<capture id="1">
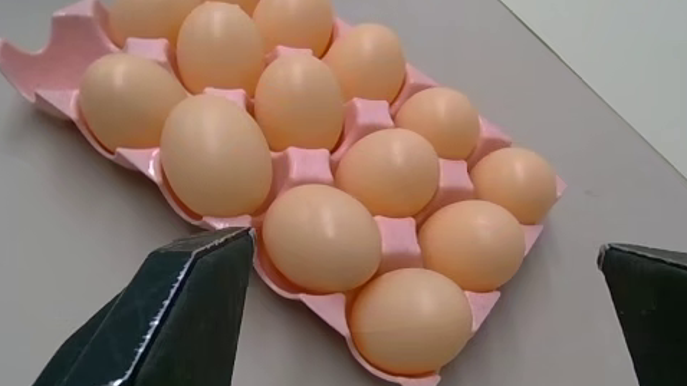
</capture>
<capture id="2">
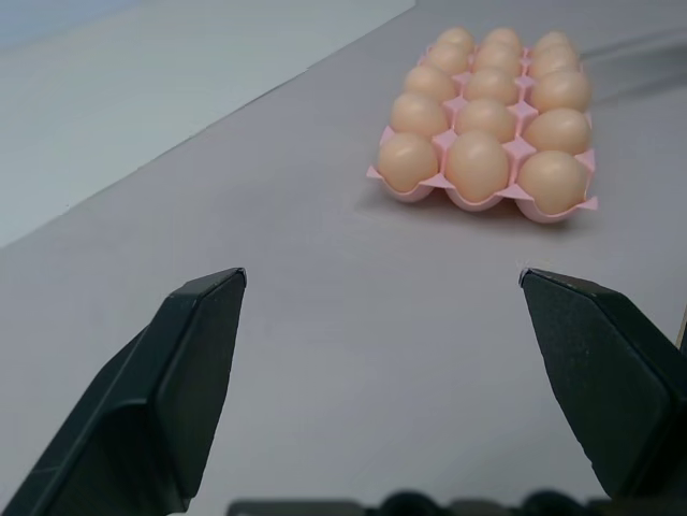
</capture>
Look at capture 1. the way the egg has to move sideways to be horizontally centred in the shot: right.
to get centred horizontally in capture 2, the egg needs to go left.
